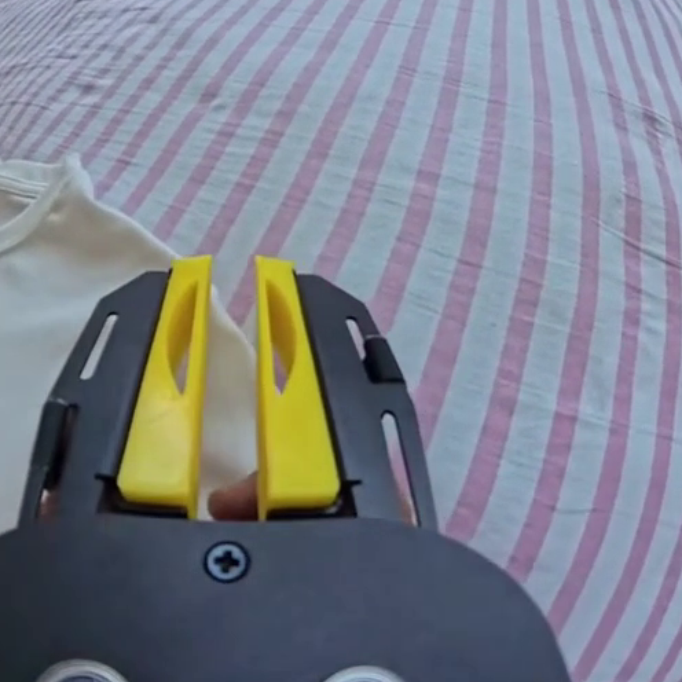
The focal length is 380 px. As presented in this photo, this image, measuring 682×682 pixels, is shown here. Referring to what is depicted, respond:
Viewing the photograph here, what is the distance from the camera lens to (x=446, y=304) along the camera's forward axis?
233 mm

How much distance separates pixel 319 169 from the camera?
26.2 centimetres

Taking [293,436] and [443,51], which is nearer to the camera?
[293,436]

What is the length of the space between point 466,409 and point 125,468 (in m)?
0.189

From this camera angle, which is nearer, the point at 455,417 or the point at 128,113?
the point at 455,417

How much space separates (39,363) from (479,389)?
0.922ft

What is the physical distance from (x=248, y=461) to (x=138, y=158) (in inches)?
10.21

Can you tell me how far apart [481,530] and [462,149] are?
25.0 cm

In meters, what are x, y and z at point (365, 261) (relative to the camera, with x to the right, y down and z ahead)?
(0.016, -0.048, 0.241)

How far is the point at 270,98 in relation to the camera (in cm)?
28.5

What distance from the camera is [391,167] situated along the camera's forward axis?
0.863 feet

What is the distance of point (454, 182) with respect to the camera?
259mm

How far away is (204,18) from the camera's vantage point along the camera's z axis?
0.328 metres

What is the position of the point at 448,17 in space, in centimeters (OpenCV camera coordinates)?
(14.4, -33.3, 32.5)

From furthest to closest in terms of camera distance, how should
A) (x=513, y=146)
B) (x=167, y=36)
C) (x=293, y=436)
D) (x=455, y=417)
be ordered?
(x=167, y=36) → (x=513, y=146) → (x=455, y=417) → (x=293, y=436)

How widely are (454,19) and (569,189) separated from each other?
23.8cm

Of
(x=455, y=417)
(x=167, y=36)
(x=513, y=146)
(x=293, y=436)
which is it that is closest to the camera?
(x=293, y=436)

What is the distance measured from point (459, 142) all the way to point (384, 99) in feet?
0.243

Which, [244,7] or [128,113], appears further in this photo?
[244,7]

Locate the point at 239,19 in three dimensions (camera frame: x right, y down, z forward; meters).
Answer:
(-0.093, -0.358, 0.325)

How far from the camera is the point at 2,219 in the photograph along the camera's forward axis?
0.794 feet

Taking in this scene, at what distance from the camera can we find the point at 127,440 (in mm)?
64

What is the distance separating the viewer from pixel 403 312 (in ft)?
0.760
